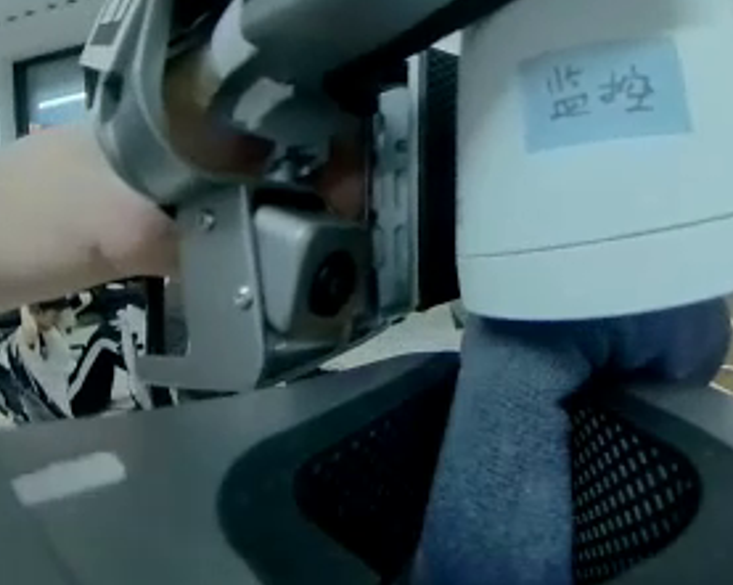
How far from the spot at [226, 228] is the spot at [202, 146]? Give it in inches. Around 0.9 inches
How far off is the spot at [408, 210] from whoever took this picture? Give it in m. Around 0.130 metres
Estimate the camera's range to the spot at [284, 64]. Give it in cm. Around 8.2 centimetres
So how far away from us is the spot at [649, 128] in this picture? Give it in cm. Around 4.7 centimetres
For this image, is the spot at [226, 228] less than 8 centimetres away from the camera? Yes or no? No
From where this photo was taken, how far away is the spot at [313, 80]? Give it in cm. Around 8.9 centimetres
